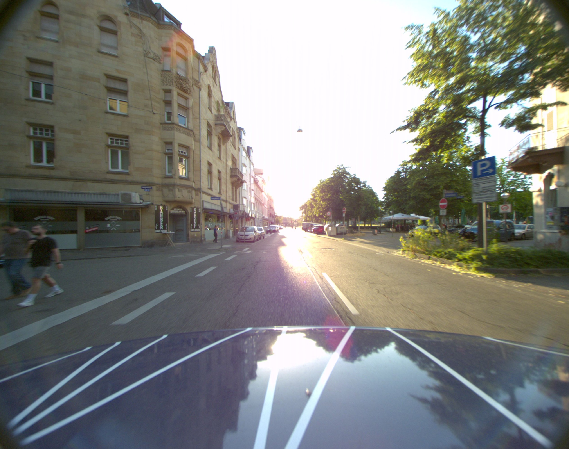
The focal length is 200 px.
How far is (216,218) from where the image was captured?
21.0 meters

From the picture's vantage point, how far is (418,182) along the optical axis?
25670 millimetres

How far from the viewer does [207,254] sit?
12697mm

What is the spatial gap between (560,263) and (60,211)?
26475 mm

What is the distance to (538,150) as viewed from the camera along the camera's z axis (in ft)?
35.5

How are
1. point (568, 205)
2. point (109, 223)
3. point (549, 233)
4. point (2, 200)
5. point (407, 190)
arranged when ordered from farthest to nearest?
point (407, 190) → point (109, 223) → point (2, 200) → point (549, 233) → point (568, 205)

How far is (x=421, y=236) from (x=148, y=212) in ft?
54.6

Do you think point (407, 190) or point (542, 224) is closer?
point (542, 224)

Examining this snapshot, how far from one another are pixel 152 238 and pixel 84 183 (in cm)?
507

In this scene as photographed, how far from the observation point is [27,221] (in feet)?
43.8

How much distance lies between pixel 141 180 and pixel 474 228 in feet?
58.6

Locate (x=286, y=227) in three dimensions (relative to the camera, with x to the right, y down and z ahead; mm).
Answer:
(404, 199, 75407)

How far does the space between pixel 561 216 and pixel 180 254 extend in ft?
63.6

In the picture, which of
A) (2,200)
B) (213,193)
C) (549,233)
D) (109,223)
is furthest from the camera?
(213,193)

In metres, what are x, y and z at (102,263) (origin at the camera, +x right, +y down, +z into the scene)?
(-8.99, 1.83, 9.82)

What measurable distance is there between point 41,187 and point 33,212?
13.1 feet

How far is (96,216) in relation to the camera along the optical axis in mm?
13912

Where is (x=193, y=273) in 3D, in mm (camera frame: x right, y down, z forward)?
(-3315, 1687, 7157)

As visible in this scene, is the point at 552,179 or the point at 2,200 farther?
the point at 2,200

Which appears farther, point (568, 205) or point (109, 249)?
point (109, 249)

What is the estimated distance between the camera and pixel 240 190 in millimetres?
31756

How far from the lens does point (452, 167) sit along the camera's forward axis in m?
24.5

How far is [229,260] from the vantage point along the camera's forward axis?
972 cm
